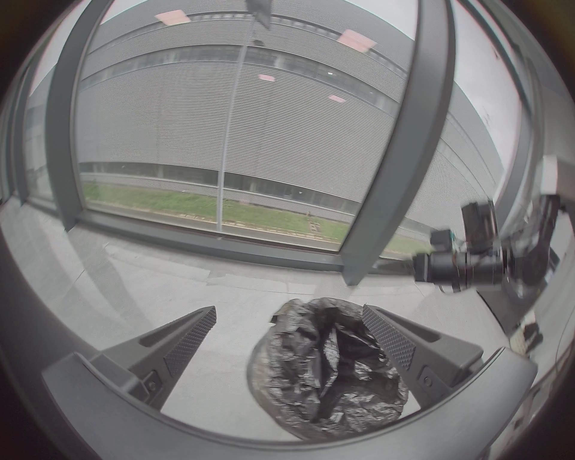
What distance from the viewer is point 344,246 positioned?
0.69 m

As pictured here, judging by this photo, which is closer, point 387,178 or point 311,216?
point 387,178

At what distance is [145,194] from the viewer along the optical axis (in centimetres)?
48.9

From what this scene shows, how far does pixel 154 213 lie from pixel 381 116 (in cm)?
96.5

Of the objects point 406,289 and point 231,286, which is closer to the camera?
point 231,286

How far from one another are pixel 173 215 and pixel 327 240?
0.68 m

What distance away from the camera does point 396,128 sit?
41.9 centimetres

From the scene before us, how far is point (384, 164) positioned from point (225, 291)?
0.72 meters

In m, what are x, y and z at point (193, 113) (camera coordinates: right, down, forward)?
(-0.300, -0.372, 0.373)

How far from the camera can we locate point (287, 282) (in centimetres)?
57.2

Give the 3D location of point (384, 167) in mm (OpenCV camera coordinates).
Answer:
(356, -232, 486)

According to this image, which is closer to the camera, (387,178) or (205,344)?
(205,344)

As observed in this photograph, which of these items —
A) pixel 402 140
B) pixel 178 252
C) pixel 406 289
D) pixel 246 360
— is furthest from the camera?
pixel 406 289

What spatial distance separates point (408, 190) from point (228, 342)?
68.2cm

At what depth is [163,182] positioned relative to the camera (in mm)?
479

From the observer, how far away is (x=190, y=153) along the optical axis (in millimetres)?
443

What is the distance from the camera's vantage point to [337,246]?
71.3cm

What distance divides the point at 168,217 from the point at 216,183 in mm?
277

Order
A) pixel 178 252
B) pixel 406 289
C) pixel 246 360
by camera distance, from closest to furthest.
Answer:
pixel 246 360 < pixel 178 252 < pixel 406 289

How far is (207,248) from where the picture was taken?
0.56 meters

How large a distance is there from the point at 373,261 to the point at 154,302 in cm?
77.3

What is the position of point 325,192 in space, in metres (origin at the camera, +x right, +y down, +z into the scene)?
(0.145, -0.144, 0.568)

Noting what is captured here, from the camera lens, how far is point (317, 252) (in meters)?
0.69
